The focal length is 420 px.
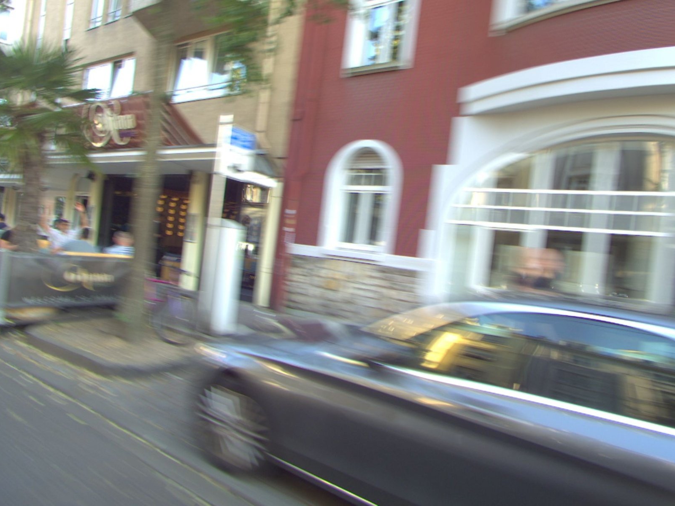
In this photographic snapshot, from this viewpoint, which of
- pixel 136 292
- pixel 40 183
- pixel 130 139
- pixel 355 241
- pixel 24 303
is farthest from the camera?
pixel 130 139

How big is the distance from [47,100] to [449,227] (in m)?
6.51

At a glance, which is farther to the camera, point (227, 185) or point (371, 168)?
point (227, 185)

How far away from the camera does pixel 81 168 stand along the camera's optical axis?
256 inches

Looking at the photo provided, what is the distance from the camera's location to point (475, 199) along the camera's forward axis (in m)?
7.13

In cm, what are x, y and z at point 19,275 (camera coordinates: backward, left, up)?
(-548, 409, -29)

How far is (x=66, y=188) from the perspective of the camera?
1425 centimetres

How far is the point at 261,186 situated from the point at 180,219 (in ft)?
25.1

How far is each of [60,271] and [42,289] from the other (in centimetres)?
31

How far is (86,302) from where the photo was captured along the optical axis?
6153 millimetres

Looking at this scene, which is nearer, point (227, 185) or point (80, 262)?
point (80, 262)

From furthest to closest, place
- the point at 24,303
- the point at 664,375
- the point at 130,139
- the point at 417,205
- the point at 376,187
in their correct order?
the point at 130,139
the point at 376,187
the point at 417,205
the point at 24,303
the point at 664,375

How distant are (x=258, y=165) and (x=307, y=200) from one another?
124cm

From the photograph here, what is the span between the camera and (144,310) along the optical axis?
526cm

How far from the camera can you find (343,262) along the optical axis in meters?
8.15

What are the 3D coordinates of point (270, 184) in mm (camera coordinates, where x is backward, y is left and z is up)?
(-9023, 1436, 1409)

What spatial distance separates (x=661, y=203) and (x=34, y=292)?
30.7ft

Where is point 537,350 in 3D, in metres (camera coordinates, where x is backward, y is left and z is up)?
(-3.14, -1.54, -0.72)

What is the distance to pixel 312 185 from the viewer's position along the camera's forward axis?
28.5 ft

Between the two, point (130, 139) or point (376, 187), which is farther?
point (130, 139)

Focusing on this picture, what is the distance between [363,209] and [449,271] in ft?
6.93

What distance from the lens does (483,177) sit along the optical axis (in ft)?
22.4

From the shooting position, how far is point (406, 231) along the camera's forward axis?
7489 mm
